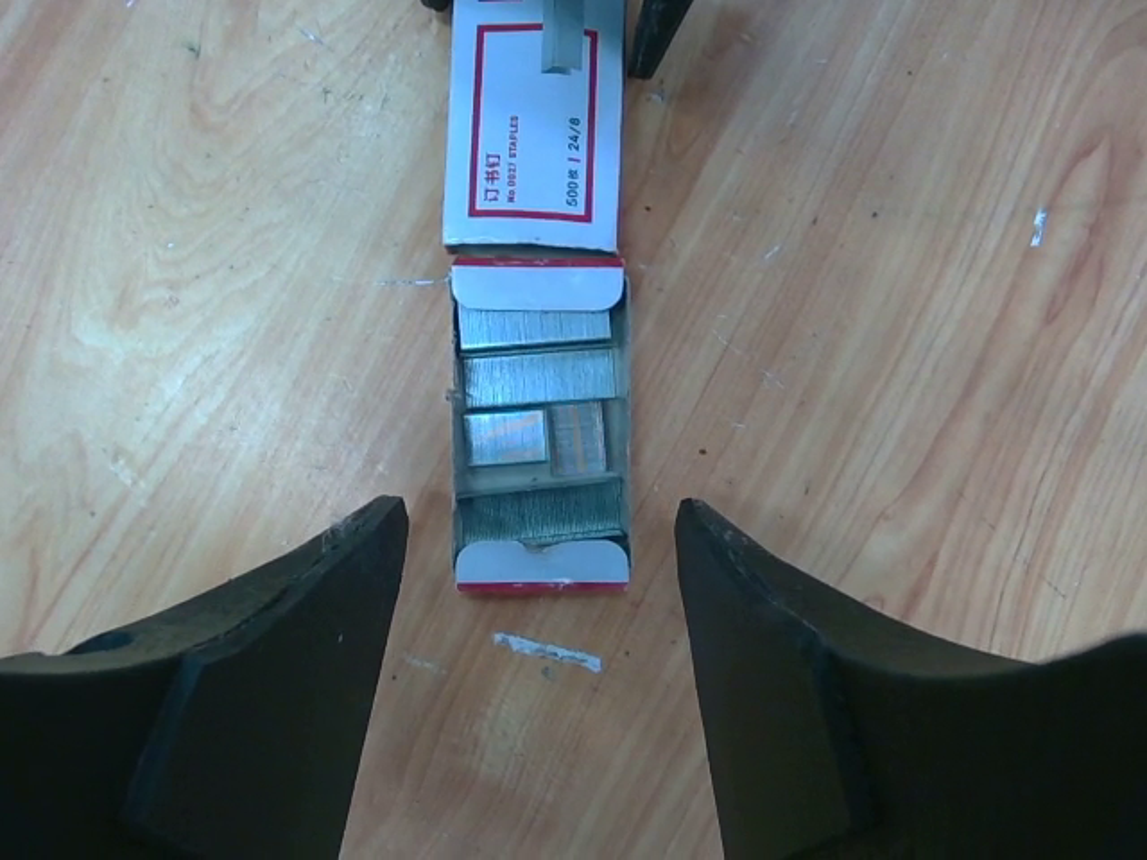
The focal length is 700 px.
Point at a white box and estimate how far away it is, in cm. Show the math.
Position in the image: (531, 133)
Edges: (448, 120), (620, 126)
Size in the image = sqrt((620 - 448)^2 + (126 - 120)^2) = 172 px
Physical size ≈ 3.7 cm
Depth = focal length * physical size / size in the image = 700 * 3.7 / 172 = 15.1 cm
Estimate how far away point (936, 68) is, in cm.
16.8
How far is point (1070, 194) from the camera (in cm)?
16.9
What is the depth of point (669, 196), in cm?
16.5
